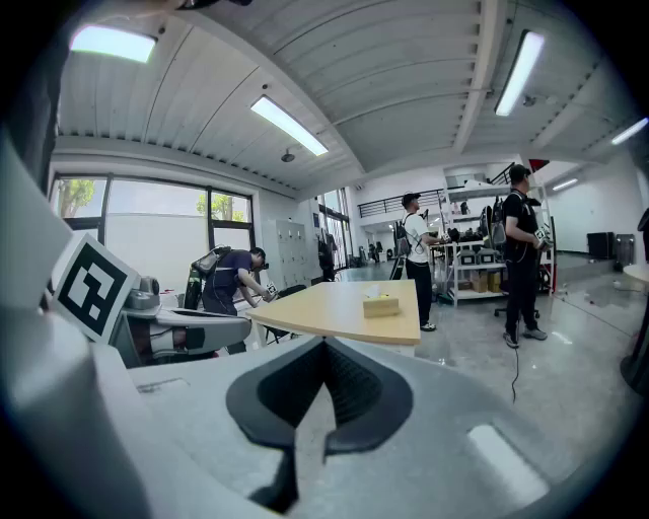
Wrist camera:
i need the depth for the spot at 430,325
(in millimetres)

I'd say 1506 millimetres.

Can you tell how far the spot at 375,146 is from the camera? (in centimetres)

I'd estimate 207.6 centimetres.

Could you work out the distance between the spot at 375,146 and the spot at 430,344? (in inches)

Approximately 111.7 inches.

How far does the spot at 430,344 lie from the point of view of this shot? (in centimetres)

It's about 127.6 centimetres away.

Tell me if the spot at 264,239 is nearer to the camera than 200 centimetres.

no

